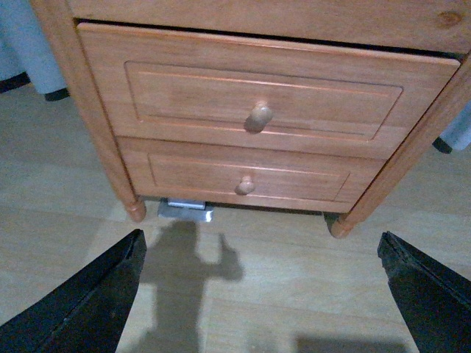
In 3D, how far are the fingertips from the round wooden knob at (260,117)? 23.1 cm.
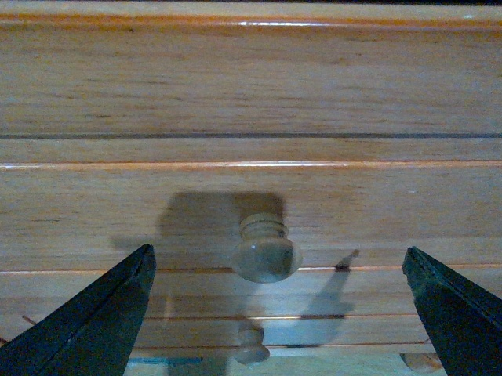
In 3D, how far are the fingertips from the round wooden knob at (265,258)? 0.4 cm.
